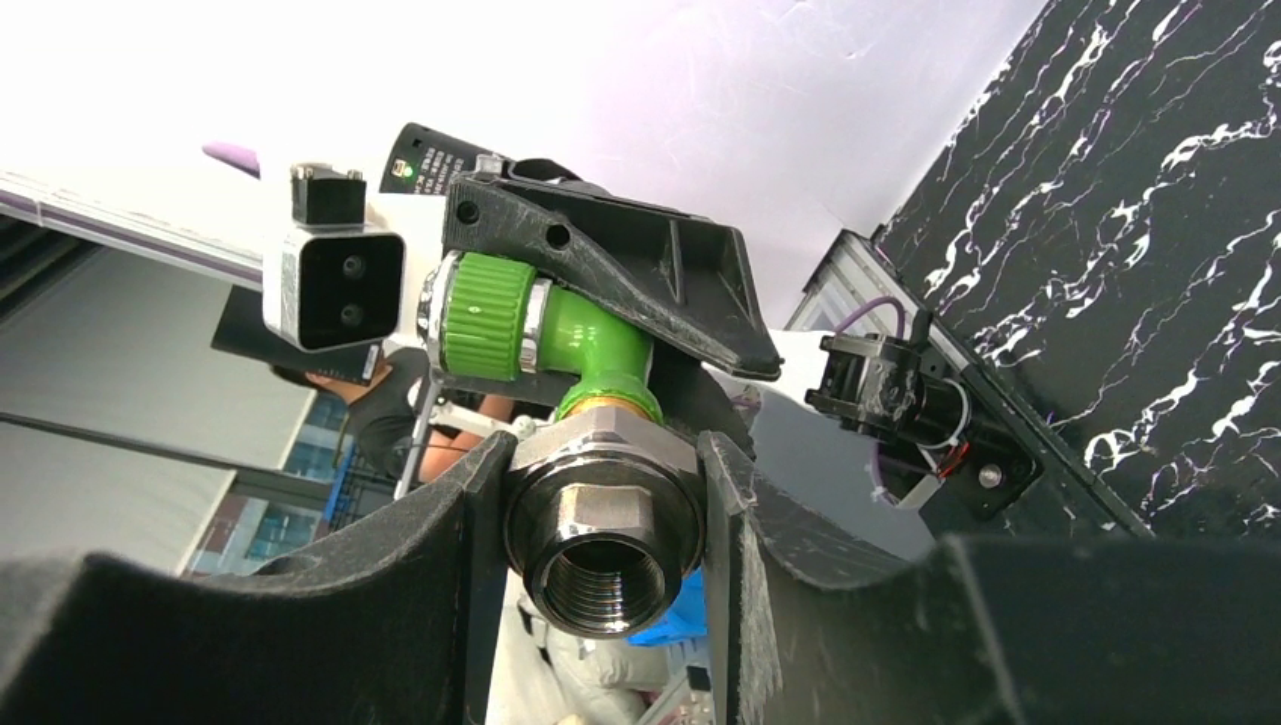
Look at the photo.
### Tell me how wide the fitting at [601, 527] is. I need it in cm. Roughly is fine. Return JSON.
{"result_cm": 4}

